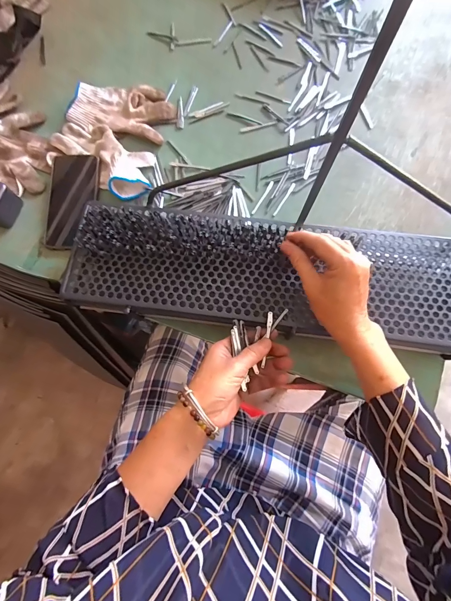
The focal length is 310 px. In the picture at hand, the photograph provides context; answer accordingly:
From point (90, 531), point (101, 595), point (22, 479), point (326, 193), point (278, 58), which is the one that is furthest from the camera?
point (22, 479)

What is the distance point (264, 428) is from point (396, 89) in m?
0.638

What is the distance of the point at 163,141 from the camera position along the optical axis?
1.723 ft

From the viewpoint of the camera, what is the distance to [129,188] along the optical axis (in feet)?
1.647

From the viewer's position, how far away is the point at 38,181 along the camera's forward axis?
1.657ft

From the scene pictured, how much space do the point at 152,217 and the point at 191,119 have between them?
0.244 meters

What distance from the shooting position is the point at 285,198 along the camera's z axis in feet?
1.640

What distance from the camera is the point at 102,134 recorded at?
0.508 metres

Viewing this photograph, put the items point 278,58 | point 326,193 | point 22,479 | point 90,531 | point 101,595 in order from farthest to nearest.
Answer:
point 22,479 > point 278,58 > point 326,193 > point 90,531 > point 101,595

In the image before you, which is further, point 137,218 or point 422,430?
point 137,218

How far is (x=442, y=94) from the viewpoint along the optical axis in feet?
1.803

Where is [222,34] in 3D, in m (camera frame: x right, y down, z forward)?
(-0.005, -0.517, 0.593)

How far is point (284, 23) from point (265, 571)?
851mm

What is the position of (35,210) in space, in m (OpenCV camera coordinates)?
(-0.307, -0.146, 0.495)

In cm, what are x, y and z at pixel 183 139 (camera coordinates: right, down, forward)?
(-7.4, -28.0, 53.2)

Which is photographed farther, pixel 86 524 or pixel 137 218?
pixel 137 218

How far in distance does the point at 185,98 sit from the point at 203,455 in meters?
0.597

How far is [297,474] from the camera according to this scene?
0.428 metres

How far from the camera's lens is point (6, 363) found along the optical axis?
106.9cm

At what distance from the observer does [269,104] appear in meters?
0.550

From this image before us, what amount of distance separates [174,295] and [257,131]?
35.1 cm

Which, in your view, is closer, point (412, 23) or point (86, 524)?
point (86, 524)

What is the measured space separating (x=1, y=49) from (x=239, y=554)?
33.39 inches
